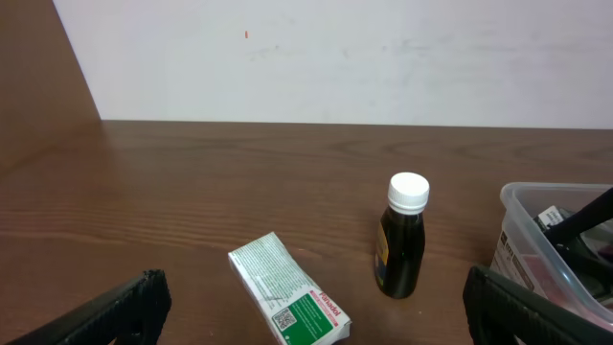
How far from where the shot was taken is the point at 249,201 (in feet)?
1.331

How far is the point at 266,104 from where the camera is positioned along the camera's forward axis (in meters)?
0.605

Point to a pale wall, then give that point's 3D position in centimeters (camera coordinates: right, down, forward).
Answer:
(335,57), at (4.6, -20.0, 54.0)

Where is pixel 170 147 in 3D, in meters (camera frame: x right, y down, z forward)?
(-0.247, -0.046, 0.550)

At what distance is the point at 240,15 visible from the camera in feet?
1.713

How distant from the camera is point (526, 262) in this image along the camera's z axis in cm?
21.4

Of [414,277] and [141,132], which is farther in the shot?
[141,132]

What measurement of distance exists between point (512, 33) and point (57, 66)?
2.604 feet

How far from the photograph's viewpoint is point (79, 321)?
65 millimetres

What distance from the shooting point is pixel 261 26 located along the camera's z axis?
52.7 cm

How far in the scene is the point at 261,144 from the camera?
1.797ft

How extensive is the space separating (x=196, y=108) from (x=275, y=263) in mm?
460

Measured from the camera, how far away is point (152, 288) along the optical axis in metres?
0.092

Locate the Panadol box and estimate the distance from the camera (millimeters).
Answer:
(288,302), 240 millimeters

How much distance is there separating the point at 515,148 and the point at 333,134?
0.300m

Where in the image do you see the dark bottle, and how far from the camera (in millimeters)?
(402,235), 242 millimeters

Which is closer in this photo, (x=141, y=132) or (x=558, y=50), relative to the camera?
(x=558, y=50)

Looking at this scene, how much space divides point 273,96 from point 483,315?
55.8 centimetres

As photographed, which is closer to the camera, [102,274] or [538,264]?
[538,264]

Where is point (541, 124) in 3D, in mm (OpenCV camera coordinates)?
(420, -89, 557)
